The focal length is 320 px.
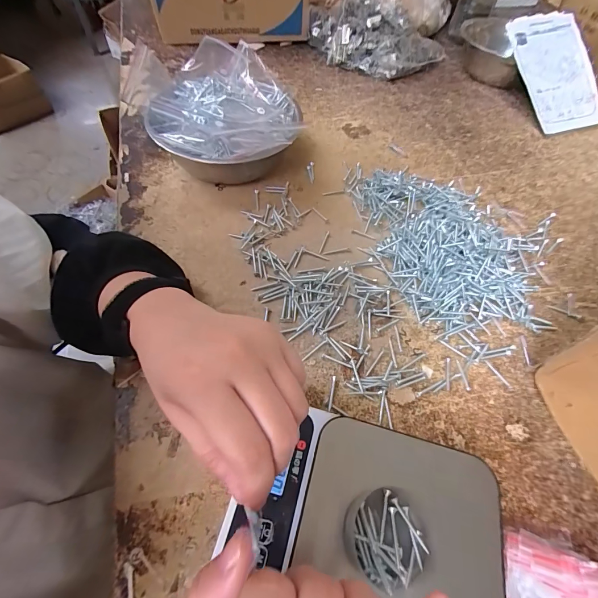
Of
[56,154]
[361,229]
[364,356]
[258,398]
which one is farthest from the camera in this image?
[56,154]

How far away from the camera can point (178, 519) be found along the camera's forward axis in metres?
0.247

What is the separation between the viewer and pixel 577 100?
0.601m

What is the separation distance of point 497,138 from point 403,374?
0.498 meters

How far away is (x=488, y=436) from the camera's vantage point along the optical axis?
297mm

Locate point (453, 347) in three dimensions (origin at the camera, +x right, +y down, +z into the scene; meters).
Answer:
(0.164, 0.051, 0.342)

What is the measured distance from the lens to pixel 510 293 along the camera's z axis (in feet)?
1.234

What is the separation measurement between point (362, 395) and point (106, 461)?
0.249m

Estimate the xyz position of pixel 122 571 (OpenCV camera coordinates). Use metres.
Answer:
(-0.125, 0.193, 0.229)

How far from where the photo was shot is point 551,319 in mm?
371

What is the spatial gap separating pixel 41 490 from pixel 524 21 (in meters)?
0.958

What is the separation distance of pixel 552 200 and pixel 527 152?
118 millimetres

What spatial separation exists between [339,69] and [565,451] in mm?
745

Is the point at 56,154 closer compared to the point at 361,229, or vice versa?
the point at 361,229

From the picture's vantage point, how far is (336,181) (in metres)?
0.472

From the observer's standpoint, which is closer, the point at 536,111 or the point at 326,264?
the point at 326,264

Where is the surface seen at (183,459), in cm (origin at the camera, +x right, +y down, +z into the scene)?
(-9.7, 13.4, 27.0)

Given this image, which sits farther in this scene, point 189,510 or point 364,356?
point 364,356

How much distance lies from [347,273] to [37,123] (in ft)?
7.965

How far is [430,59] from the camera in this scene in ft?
2.280

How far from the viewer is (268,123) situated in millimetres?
399

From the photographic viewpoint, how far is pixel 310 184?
0.470 meters

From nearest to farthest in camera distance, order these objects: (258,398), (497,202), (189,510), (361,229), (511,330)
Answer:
1. (258,398)
2. (189,510)
3. (511,330)
4. (361,229)
5. (497,202)
